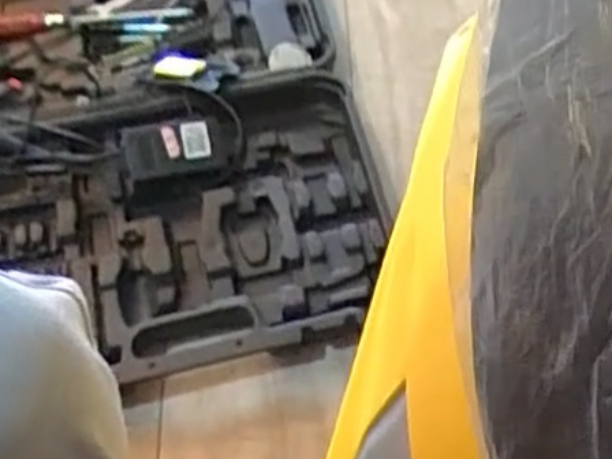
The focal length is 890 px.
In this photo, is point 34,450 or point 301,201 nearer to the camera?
point 34,450

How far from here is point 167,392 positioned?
33.49 inches

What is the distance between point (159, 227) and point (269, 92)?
191 mm

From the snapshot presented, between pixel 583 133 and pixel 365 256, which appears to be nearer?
pixel 583 133

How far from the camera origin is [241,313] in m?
0.85

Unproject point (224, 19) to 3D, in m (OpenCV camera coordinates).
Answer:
(-0.087, -0.238, 1.050)

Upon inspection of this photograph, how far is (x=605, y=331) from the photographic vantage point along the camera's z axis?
0.13 metres

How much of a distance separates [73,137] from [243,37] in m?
0.23

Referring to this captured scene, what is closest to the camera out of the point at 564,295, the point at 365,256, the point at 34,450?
the point at 564,295

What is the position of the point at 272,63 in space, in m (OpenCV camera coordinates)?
(-0.033, -0.186, 1.026)

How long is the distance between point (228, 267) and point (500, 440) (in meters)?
0.74

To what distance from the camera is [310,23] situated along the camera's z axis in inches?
39.97

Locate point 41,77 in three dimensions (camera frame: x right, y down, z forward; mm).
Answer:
(-277, -164, 1033)

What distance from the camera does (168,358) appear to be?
842 mm

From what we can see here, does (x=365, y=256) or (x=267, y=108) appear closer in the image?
(x=365, y=256)

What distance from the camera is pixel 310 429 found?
818mm

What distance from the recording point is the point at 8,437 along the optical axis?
31.1 cm

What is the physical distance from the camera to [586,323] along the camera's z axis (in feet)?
0.45

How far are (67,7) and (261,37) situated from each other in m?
0.22

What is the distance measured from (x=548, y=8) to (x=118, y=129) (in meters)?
0.80

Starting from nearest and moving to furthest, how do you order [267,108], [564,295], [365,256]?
[564,295], [365,256], [267,108]

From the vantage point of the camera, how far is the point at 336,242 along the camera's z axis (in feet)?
2.91
